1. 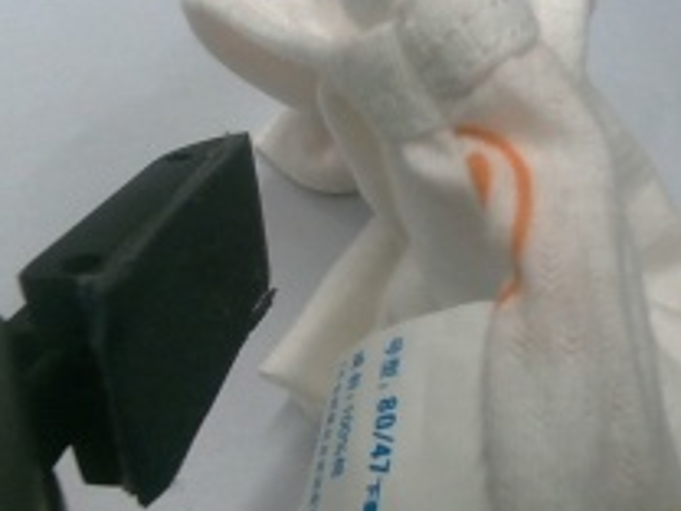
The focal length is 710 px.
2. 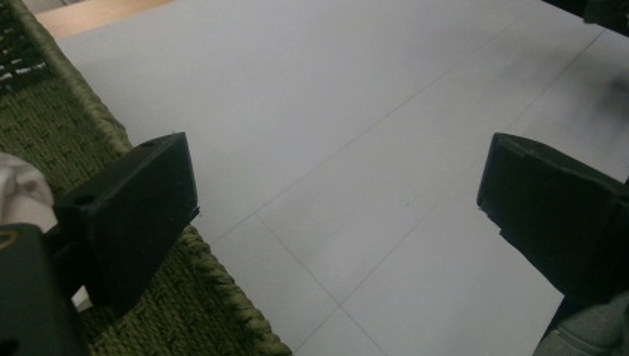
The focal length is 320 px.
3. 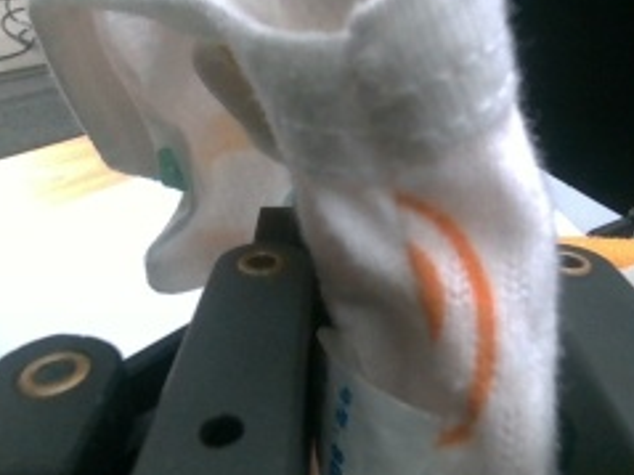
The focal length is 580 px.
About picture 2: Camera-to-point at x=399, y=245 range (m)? Around 0.242m
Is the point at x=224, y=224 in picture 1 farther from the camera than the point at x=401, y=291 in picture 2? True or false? False
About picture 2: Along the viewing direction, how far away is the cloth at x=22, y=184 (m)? Around 0.204m
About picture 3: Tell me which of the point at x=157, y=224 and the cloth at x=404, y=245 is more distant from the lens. The point at x=157, y=224
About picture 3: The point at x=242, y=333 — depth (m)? Around 0.069m
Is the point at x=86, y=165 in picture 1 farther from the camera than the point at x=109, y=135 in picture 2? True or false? True
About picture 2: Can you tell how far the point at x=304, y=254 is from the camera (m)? Around 0.230m
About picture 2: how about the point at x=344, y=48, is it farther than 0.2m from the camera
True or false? True
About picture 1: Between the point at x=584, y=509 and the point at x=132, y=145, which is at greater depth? The point at x=132, y=145
